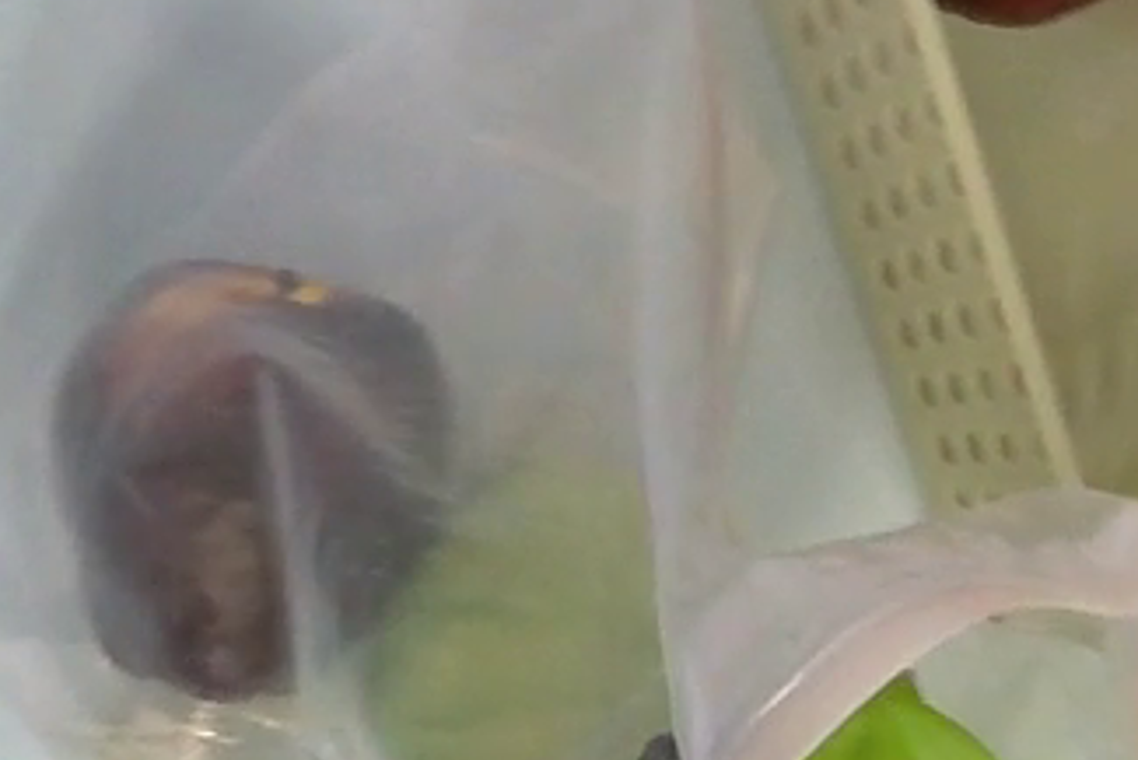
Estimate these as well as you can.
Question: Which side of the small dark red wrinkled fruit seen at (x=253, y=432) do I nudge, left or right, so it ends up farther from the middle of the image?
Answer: Right

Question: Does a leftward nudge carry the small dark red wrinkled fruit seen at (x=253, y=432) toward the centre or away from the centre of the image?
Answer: Away from the centre

